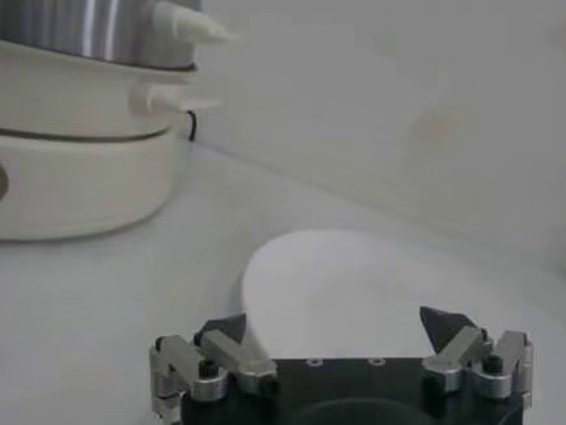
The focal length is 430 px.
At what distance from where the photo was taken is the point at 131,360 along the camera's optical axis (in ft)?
0.890

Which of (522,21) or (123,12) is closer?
(123,12)

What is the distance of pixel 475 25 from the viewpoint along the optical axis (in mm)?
583

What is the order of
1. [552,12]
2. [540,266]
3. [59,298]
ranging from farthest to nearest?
1. [540,266]
2. [552,12]
3. [59,298]

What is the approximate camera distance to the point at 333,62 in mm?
647

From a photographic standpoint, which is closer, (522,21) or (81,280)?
(81,280)

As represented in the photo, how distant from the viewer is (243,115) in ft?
2.308

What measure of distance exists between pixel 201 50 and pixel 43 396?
57.9 centimetres

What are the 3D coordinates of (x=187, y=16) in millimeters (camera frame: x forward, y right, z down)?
(331, -71, -147)

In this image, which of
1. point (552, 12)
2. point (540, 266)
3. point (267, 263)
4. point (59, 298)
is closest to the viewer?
point (59, 298)

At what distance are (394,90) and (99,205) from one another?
1.482ft

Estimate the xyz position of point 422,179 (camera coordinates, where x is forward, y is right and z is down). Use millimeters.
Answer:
(661, 220, -51)

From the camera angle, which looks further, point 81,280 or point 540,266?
point 540,266

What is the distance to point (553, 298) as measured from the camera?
528 millimetres

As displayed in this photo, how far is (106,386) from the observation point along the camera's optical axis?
24.9cm

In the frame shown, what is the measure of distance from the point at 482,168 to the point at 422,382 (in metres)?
0.563

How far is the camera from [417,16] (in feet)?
1.965

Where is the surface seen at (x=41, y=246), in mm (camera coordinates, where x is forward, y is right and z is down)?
(357, -192, 27)

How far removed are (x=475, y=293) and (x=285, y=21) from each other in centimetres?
47.1

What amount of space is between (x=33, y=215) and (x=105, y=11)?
156 mm

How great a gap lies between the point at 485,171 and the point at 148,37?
1.683ft

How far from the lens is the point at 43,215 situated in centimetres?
33.8

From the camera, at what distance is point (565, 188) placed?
611 millimetres
